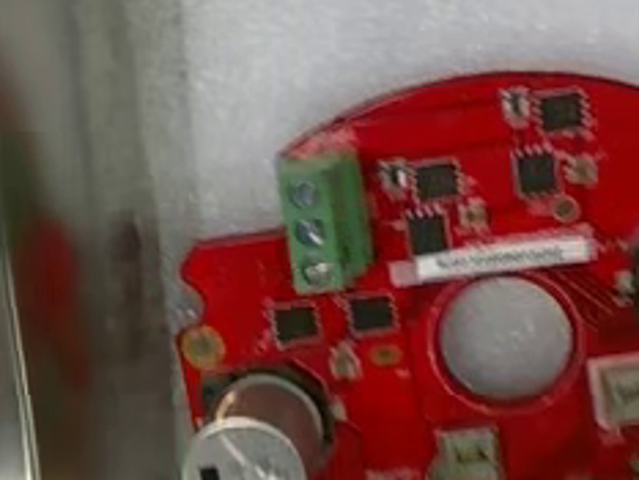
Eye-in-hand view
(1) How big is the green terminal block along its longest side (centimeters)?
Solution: 1.8 cm.
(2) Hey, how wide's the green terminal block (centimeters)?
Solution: 1.1 cm.
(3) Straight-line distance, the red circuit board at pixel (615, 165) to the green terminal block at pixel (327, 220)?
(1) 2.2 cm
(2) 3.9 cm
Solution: (2)
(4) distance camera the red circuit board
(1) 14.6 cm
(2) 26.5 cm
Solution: (1)
